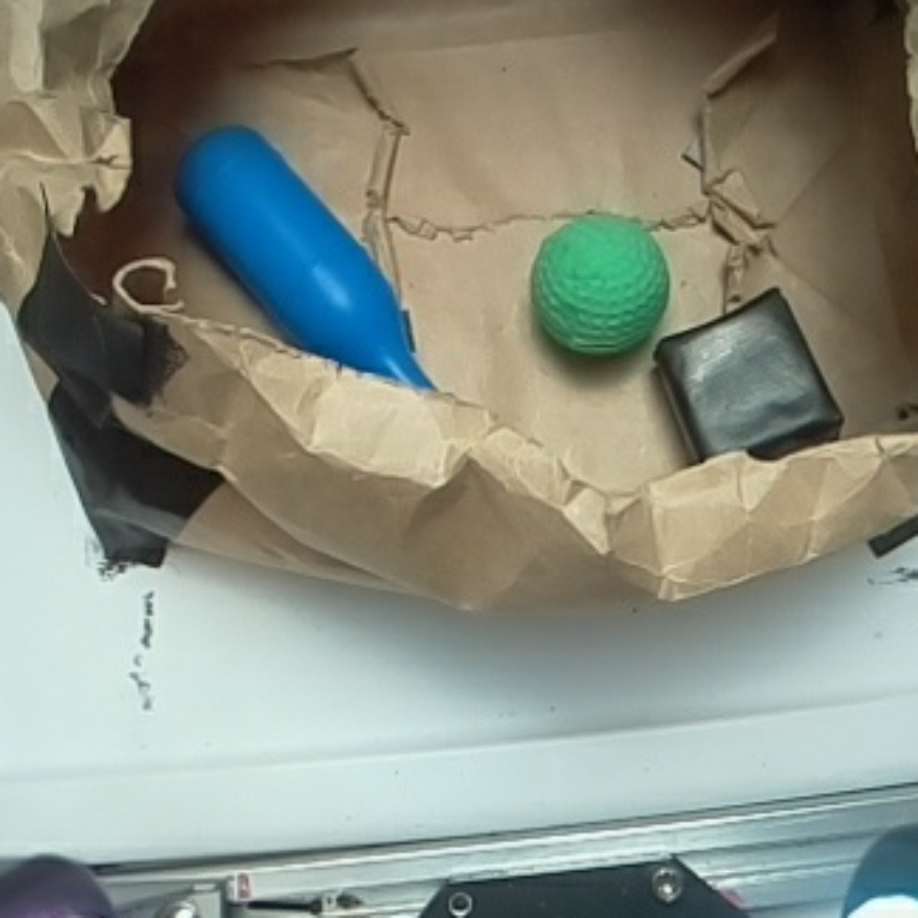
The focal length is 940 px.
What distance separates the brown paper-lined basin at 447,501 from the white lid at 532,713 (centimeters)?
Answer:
Estimated: 11.7 centimeters.
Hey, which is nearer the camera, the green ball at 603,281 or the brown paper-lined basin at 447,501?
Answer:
That's the brown paper-lined basin.
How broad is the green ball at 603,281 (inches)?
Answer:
My estimate is 1.6 inches.
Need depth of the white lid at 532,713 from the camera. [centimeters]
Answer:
I'd say 28.8 centimeters.
